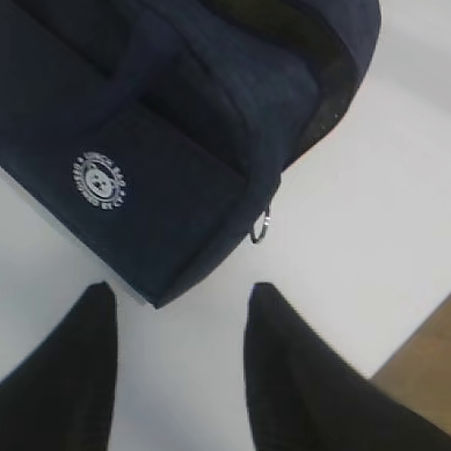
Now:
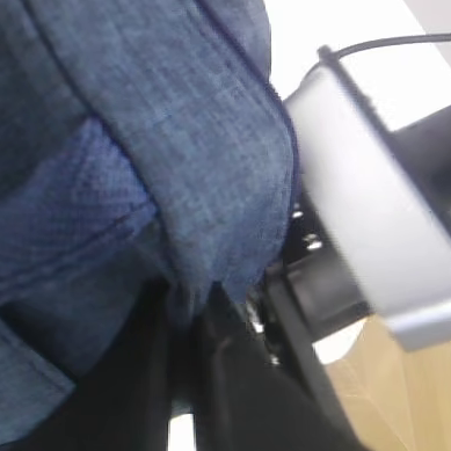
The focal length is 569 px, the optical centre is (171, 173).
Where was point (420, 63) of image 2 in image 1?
out of view
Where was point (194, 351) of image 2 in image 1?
on the gripper
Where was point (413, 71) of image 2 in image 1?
out of view
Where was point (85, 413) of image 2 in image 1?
on the gripper
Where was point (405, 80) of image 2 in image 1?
out of view
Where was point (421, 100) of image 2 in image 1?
out of view
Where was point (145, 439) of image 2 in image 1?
on the gripper
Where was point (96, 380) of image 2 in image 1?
on the gripper
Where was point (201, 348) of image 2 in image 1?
on the gripper
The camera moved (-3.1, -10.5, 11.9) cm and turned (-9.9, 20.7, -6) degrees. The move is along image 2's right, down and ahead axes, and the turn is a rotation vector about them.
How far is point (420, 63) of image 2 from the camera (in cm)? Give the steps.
Same point in image 1: out of view, so can't triangulate
Depth ≈ 60.3 cm
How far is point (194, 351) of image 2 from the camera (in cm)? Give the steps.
Same point in image 1: it moves with the camera, so can't triangulate
Depth ≈ 9.9 cm
